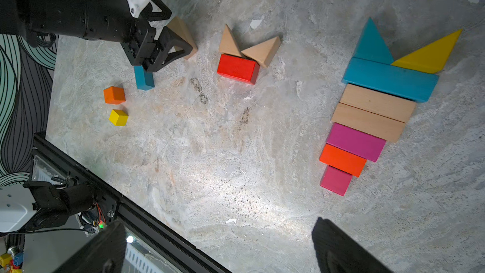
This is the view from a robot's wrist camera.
If the yellow cube seen at column 119, row 116 were picked up and set down right beside the orange cube seen at column 337, row 158, would it have moved mostly away from the camera or toward the camera?
(1) toward the camera
(2) away from the camera
(1)
Which sits closer to the frame's left border: the yellow cube seen at column 119, row 116 or the orange cube seen at column 337, row 158?
(1) the yellow cube
(2) the orange cube
(1)
Knock the yellow cube seen at column 119, row 116 into the orange cube seen at column 337, row 158: which way does the orange cube seen at column 337, row 158 go on camera, left or right?
(1) right
(2) left
(1)
Cutting away the image from the bottom up, is the yellow cube seen at column 119, row 116 gone before the pink cube seen at column 335, row 179?
(1) yes
(2) no
(2)
To keep the pink cube seen at column 335, row 179 in the shot while discarding one half, left or right, which half goes?
(1) left
(2) right
(1)
Would shifting the gripper to the left, as the camera sees it, shrink its sideways misalignment with the pink cube seen at column 335, row 179?
(1) yes
(2) no
(2)
